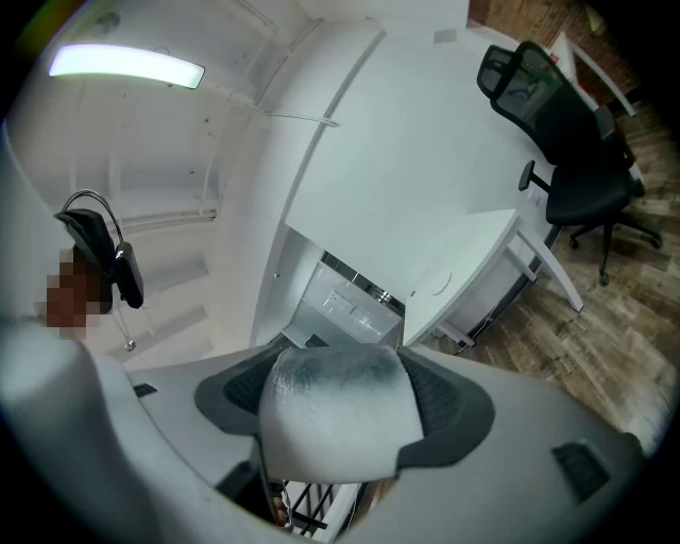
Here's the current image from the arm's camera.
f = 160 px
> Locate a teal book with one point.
Teal book not found.
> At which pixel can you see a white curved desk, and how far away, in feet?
(468, 266), 2.0 ft
